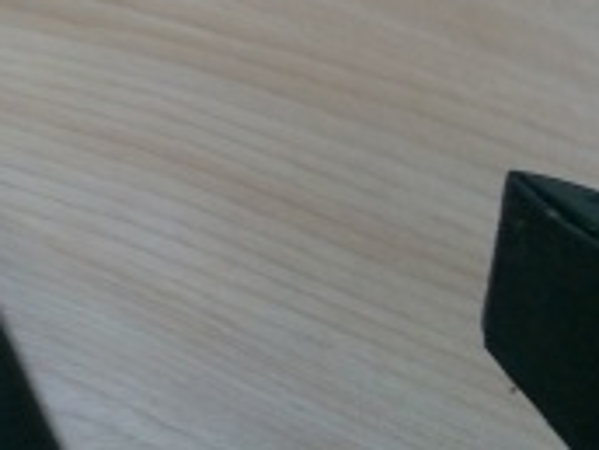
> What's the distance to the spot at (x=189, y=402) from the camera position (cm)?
roughly 15.4 cm
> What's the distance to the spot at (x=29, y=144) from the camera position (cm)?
roughly 17.8 cm
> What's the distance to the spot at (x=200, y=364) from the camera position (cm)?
roughly 15.9 cm
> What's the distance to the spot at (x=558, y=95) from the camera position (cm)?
roughly 21.2 cm
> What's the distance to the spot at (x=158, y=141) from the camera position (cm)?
roughly 18.5 cm
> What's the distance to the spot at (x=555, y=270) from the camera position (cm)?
roughly 9.2 cm
